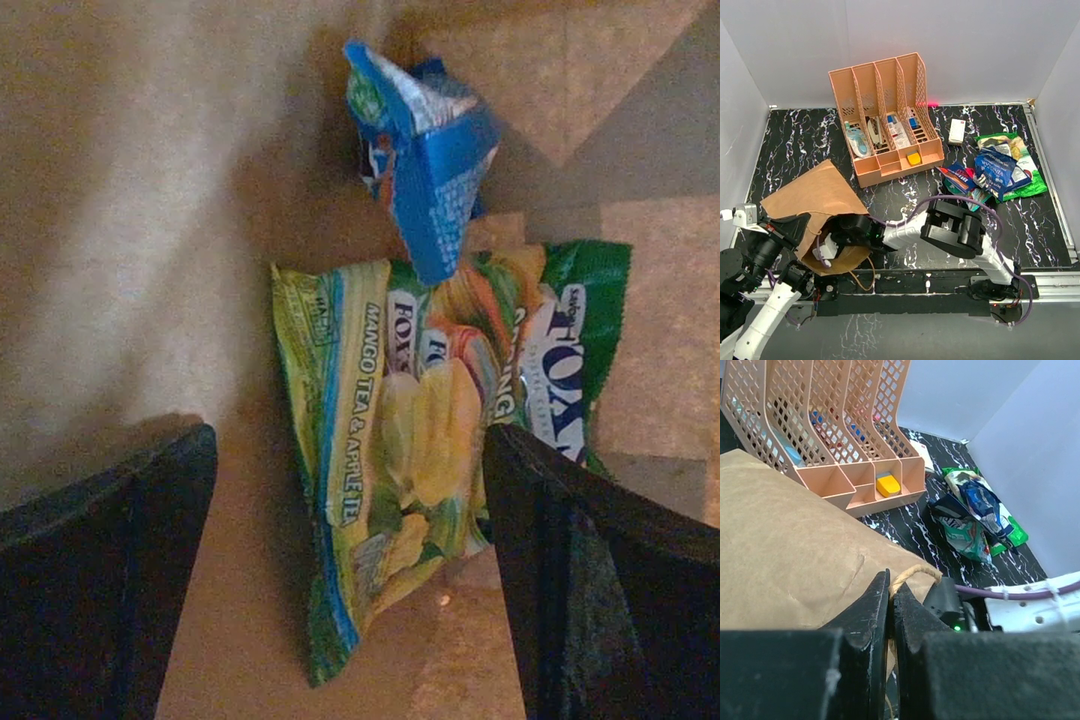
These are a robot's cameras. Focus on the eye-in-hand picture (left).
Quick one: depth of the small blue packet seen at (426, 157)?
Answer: 15.1 cm
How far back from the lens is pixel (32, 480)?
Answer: 11.1 cm
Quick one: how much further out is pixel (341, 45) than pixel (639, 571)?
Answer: 12.0 cm
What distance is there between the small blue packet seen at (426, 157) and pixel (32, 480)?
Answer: 11.5 cm
